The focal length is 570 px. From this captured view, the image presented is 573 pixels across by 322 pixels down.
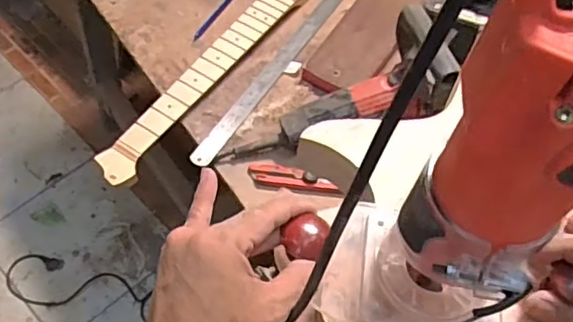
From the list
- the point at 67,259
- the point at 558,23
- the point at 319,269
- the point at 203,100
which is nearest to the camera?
the point at 558,23

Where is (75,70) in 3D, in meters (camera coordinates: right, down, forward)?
(-0.658, -0.279, 1.731)

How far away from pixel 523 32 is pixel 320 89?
0.680 meters

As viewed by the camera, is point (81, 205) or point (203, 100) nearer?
point (203, 100)

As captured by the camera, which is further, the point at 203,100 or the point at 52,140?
the point at 52,140

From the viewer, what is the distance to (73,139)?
1.592 m

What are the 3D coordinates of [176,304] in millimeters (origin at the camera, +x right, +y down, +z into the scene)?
(-63, 82, 311)

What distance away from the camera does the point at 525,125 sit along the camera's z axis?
0.694ft

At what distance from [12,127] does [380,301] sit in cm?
151.2

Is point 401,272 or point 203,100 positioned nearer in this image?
point 401,272

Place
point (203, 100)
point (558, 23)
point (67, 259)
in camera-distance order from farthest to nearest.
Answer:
point (67, 259) → point (203, 100) → point (558, 23)

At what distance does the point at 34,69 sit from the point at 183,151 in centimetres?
118.9

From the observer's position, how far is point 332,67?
0.874m

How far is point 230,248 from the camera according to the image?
1.029 feet

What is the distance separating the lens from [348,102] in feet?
2.548

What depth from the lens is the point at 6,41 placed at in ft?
5.877

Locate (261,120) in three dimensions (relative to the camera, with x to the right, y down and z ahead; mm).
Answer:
(-38, -59, 839)

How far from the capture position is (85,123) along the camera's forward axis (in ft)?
5.323

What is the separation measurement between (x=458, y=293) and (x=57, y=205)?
1.333 metres

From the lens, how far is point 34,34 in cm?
179.1

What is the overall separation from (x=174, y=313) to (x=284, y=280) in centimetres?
7.0

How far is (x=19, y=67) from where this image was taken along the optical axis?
1.739 meters

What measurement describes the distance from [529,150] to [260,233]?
162mm
